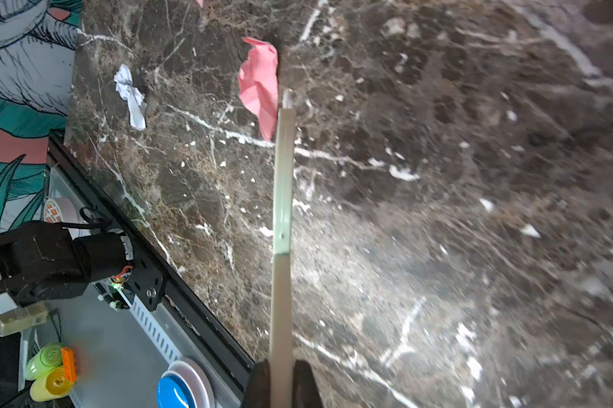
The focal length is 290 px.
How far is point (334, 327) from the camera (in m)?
0.269
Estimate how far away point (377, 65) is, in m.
0.224
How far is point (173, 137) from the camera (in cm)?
36.8
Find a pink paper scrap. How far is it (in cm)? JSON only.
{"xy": [257, 74], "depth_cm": 27.6}
